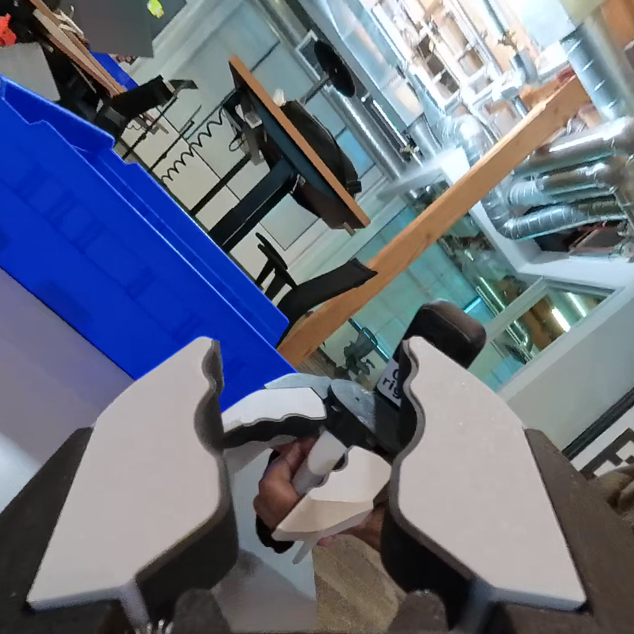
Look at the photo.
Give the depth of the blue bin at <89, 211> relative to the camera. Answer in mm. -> Somewhere near 313 mm.
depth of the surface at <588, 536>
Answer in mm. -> The camera is 65 mm from the surface at <588, 536>.
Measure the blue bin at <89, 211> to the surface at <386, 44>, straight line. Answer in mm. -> Somewhere around 4980 mm.
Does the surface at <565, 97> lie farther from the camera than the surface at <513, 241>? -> no
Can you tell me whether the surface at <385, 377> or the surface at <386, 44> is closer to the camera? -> Should be the surface at <385, 377>.
